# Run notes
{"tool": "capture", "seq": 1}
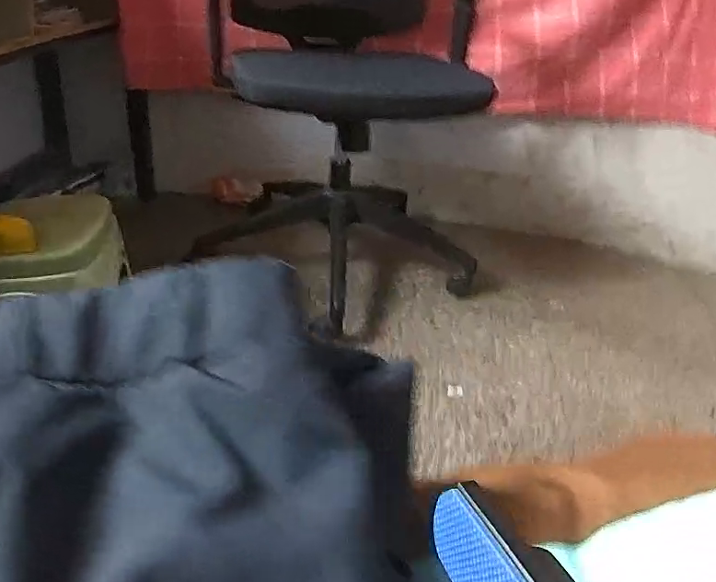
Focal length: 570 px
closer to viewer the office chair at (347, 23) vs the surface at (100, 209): surface at (100, 209)
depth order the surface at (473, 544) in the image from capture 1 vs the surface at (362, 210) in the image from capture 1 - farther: surface at (362, 210) in the image from capture 1
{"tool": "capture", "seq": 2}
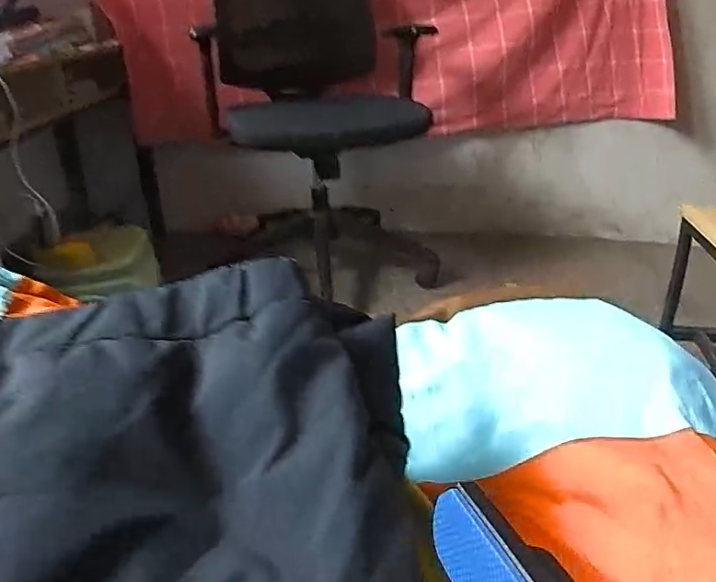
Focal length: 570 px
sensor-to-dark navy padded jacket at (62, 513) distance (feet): 0.6
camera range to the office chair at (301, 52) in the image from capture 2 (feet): 4.8
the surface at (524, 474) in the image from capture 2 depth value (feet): 1.2
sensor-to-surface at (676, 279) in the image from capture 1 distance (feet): 5.0
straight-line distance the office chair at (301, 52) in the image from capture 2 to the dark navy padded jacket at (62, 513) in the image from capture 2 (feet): 4.9
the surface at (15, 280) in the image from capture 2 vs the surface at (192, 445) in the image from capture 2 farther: surface at (15, 280) in the image from capture 2
